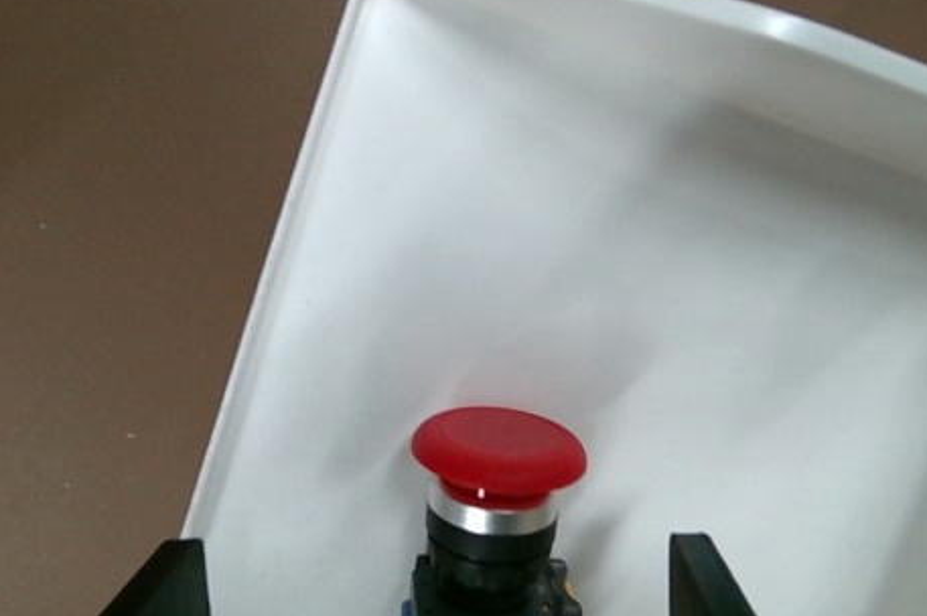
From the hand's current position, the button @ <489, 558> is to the right.
